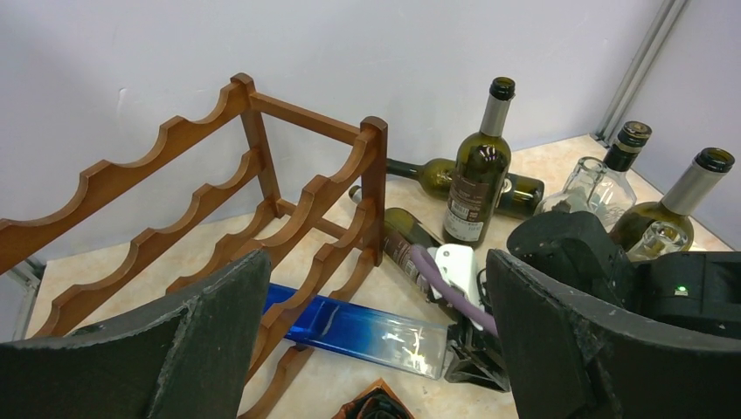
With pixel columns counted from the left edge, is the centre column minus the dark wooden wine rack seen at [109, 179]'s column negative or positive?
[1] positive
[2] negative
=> 1
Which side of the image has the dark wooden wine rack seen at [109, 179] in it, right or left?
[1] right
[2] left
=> 2
